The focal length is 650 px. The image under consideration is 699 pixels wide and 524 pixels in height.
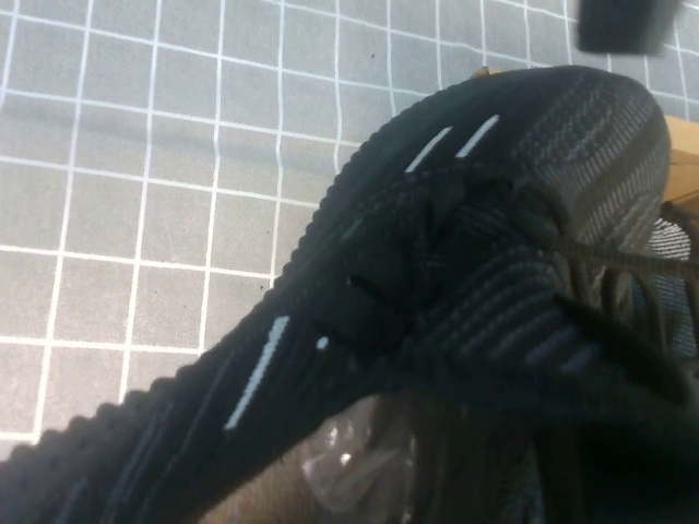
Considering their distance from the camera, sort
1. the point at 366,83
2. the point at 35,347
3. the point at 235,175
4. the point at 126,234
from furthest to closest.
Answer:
the point at 366,83
the point at 235,175
the point at 126,234
the point at 35,347

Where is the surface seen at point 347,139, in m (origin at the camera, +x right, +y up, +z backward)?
(0.005, 0.086, -0.433)

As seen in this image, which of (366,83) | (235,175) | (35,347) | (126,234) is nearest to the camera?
(35,347)

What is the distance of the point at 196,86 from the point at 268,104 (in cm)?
4.5

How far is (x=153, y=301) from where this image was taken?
14.43 inches

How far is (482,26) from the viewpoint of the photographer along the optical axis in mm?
501

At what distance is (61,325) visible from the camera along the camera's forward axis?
1.139ft

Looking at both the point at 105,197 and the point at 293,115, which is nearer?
the point at 105,197

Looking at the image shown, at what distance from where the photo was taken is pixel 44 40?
380 millimetres

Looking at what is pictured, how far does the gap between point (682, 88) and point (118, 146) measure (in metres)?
0.463

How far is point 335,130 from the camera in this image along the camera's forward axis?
432 millimetres

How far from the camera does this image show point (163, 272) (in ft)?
1.220

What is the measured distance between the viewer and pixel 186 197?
0.386 m

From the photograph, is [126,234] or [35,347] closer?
[35,347]

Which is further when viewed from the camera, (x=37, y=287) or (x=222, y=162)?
(x=222, y=162)

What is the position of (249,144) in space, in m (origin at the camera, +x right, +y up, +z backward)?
(-0.056, 0.078, -0.408)

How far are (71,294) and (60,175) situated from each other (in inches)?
2.65

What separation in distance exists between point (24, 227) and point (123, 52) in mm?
121

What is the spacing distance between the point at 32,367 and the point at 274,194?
16.6cm

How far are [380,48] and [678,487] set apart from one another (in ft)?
1.409

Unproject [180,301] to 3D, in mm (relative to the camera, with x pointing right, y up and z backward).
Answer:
(-90, -18, -372)

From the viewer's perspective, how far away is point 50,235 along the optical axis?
0.356m

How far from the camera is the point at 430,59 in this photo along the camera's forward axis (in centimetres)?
47.6
